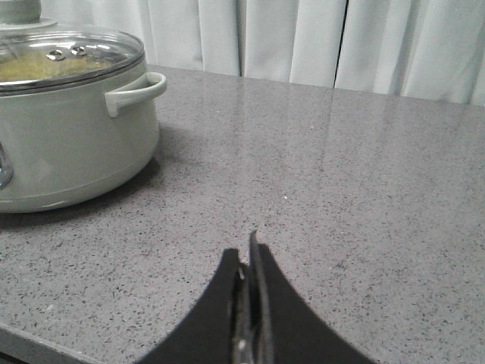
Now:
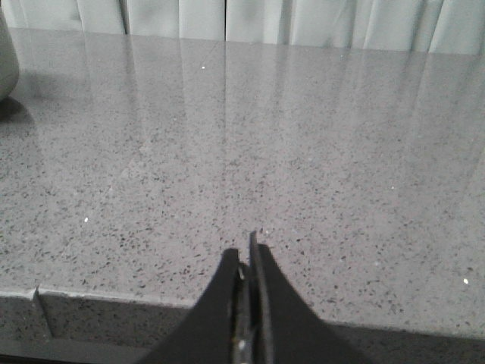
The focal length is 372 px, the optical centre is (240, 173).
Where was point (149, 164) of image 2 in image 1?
hidden
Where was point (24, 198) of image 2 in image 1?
[165, 278]
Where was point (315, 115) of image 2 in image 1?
[426, 204]
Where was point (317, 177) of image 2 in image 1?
[425, 292]
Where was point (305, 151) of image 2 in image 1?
[413, 254]
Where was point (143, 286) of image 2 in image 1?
out of view
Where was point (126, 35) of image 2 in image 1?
[240, 77]
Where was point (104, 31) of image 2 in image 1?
[221, 72]
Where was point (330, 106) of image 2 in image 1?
[443, 192]
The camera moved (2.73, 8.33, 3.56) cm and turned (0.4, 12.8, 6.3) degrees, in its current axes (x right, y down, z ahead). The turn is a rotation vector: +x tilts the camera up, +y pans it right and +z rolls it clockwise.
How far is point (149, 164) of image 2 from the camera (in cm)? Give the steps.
Match in image 1: hidden, so can't triangulate
Depth ≈ 30.4 cm
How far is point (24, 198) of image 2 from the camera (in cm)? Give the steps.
Match in image 1: (165, 278)
Lens distortion: small
With the camera's turn undone = (165, 278) rotated by (-0.4, -12.8, -6.3) degrees = (86, 301)
Parallax in y = 301 − 198 = 103 px
Pixels from centre = 301 − 173 = 128 px
Depth = (focal length × move down − pixels from centre × move ahead) / parallax = (372 × 8.33 − 128 × 3.56) / 103 = (3098.76 − 455.68) / 103 = 2643.08 / 103 = 25.7 cm
